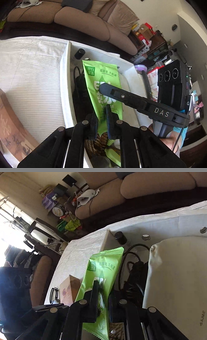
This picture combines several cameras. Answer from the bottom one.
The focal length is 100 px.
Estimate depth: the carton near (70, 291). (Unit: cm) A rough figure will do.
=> About 29cm
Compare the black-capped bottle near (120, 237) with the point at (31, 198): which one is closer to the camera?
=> The black-capped bottle near (120, 237)
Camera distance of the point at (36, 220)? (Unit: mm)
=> About 1035mm
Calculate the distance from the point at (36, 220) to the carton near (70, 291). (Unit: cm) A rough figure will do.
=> About 129cm
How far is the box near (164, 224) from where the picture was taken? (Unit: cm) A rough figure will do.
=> About 15cm
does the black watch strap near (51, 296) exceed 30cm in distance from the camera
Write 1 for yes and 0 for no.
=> 1
